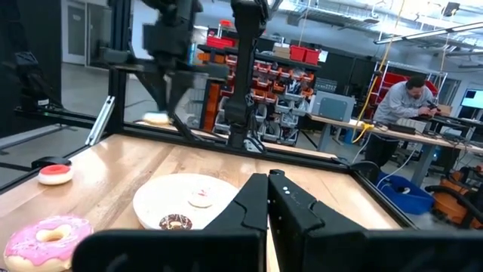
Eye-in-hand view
In a 180-degree rotated copy of this photo, is the gripper to the right of the pink donut at pixel column 41, row 245?
[a] yes
[b] no
Answer:
b
Suppose you stand behind the camera facing the same way. Which shoulder, right or left, is the pink donut at pixel column 41, row 245 closer to?
[a] left
[b] right
Answer:
a
